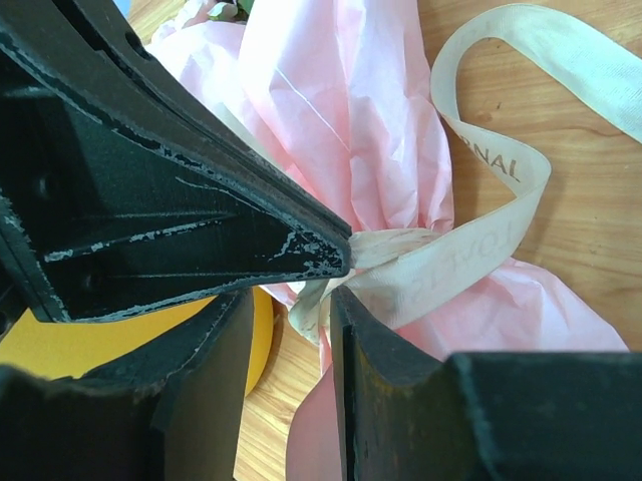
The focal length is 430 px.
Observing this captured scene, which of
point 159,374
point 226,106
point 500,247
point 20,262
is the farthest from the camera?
point 226,106

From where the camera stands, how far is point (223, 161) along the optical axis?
0.103m

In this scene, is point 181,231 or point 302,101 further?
point 302,101

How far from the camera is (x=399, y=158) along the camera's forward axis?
0.575ft

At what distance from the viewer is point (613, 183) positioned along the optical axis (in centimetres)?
18.2

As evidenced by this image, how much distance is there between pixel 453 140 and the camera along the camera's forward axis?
236 mm

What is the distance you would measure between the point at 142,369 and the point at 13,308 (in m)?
0.055

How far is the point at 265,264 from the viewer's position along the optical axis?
12.1 cm

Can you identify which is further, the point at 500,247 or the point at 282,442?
the point at 282,442

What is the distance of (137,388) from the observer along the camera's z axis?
55 mm

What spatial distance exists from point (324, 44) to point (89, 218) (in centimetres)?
14.5

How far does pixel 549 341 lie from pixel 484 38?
0.540 ft

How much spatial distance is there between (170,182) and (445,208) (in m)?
0.129

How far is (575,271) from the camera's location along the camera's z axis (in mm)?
185

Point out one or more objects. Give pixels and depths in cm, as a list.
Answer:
- ribbon [489, 241]: 16.4 cm

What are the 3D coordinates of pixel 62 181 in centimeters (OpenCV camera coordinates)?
(-6.2, -1.4, 10.0)

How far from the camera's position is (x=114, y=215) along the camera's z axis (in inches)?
4.21

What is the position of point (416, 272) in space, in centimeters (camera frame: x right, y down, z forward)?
(3.3, 1.1, 15.1)
